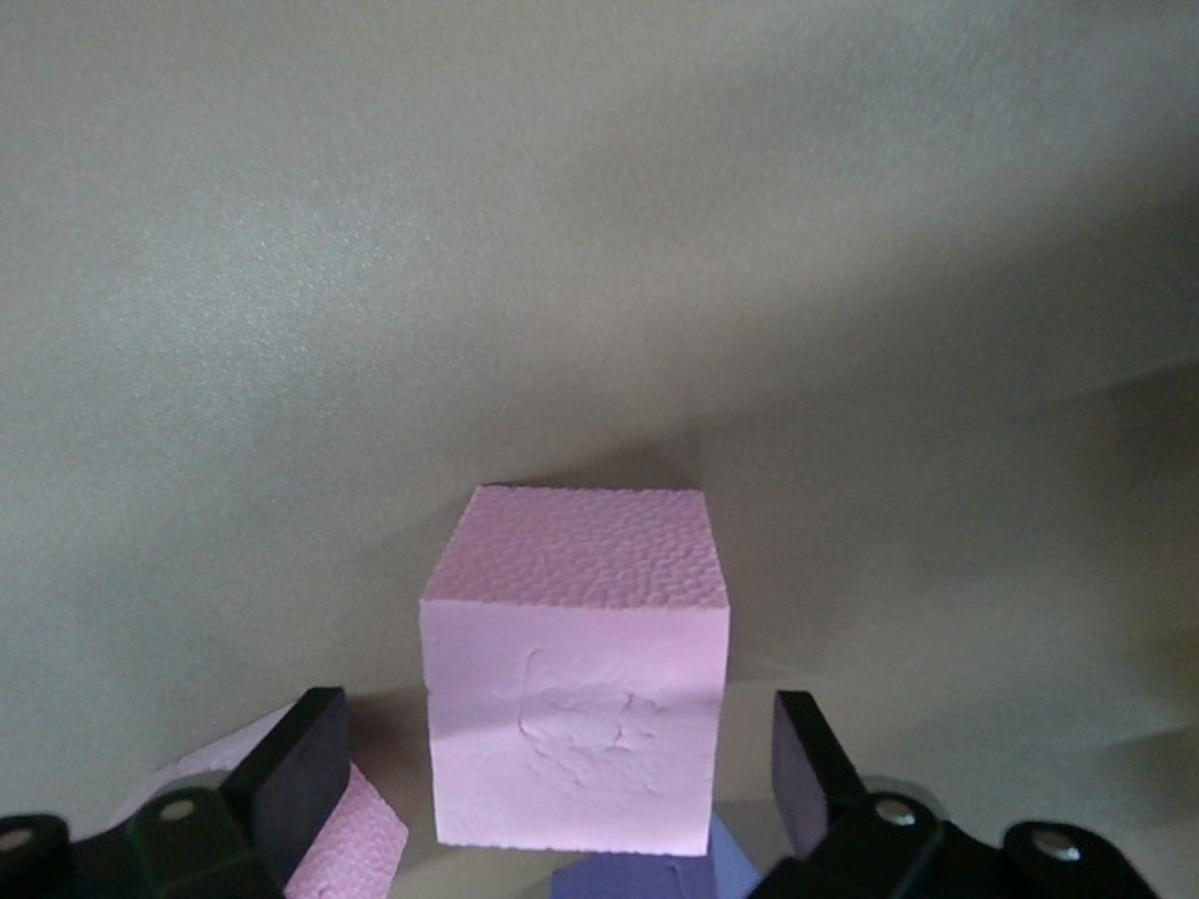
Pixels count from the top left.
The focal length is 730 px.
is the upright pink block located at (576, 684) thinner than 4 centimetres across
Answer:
No.
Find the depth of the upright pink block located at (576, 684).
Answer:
About 14 centimetres.
